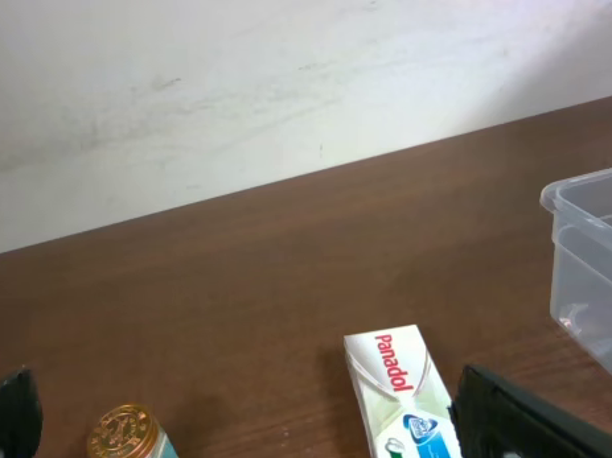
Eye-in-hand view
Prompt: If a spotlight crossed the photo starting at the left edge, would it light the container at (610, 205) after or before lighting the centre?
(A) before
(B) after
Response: B

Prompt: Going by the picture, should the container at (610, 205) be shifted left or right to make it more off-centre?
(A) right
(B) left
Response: A

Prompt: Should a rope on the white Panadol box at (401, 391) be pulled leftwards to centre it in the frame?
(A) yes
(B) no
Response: A

